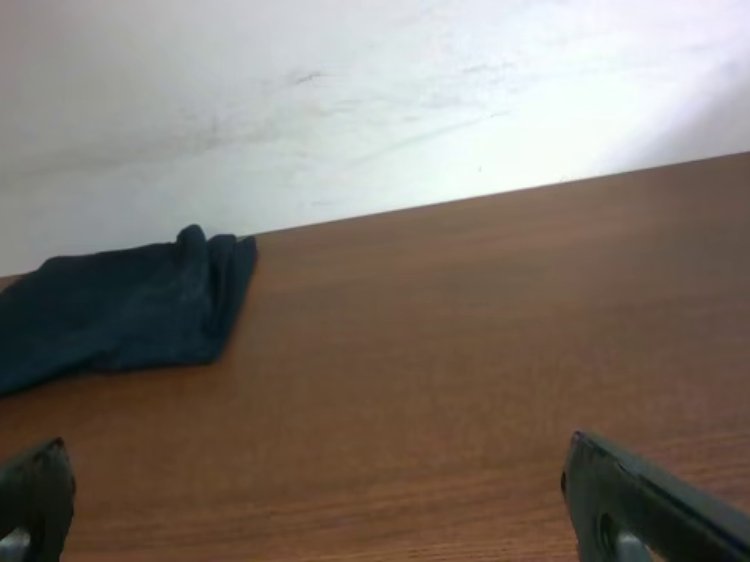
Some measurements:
what's the side-to-side gap from the fingers to the dark fabric garment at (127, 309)
A: 7.2 inches right
B: 7.2 inches left
Answer: B
In the approach direction, what's the distance between the fingertips and the dark fabric garment?
A: 13.4 inches
B: 21.3 inches
Answer: A
